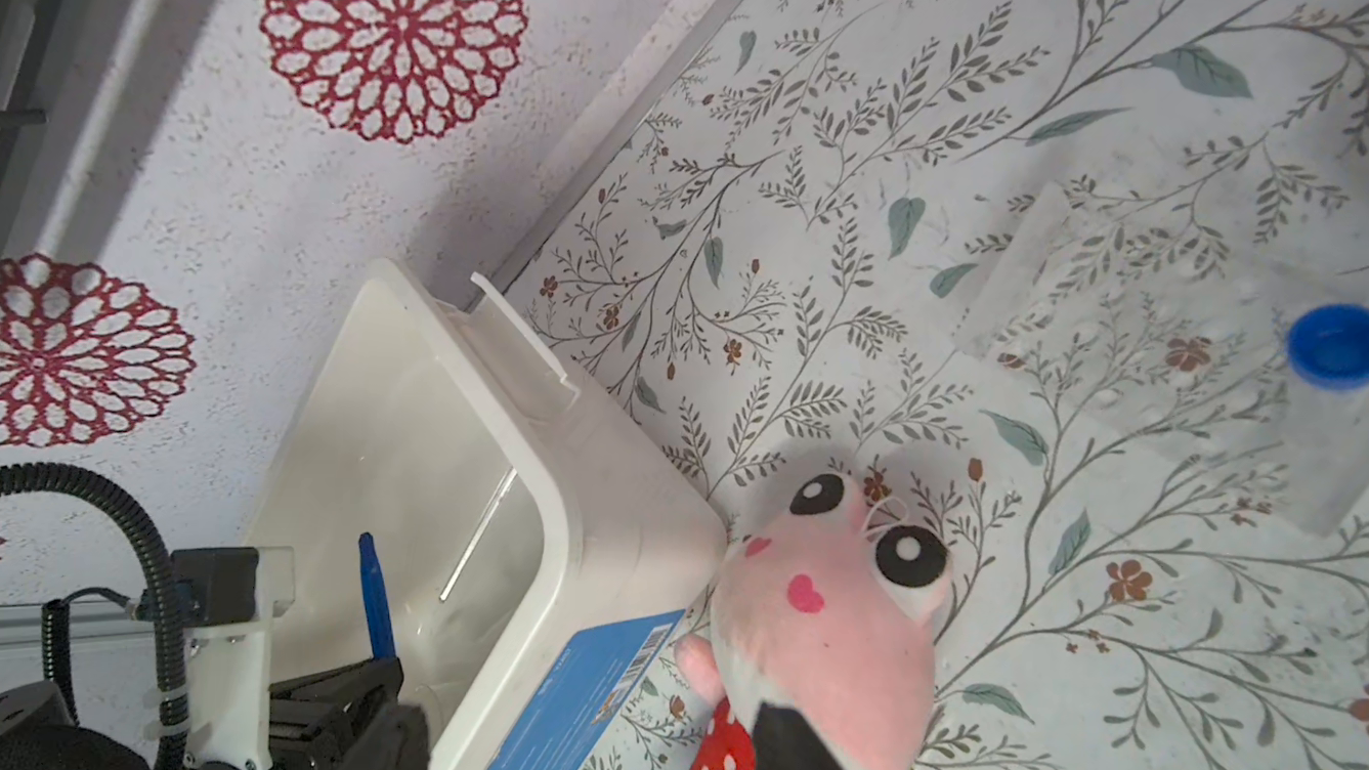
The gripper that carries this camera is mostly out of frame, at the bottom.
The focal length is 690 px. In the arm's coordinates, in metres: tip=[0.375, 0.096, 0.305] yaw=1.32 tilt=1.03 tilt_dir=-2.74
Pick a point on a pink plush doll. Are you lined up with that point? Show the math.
Pink plush doll: pixel (833, 591)
Spot straight below the gripper: (1062, 623)
Error right in the image ~ -0.063 m
Error up in the image ~ 0.014 m
Image right, in the arm's axes = (cos(yaw), sin(yaw)) = (cos(1.32), sin(1.32)) = (0.248, 0.969)
Image up, in the arm's axes = (-sin(yaw), cos(yaw)) = (-0.969, 0.248)
Move = error right * image right + error up * image up = -0.063 * (0.248, 0.969) + 0.014 * (-0.969, 0.248) = (-0.029, -0.058) m
Goal = tip + move = (0.375, 0.096) + (-0.029, -0.058) = (0.346, 0.038) m
Length of the move = sqrt((-0.029)**2 + (-0.058)**2) = 0.065 m
Lined up (within 0.02 m)? 0.065 >= 0.02, so no
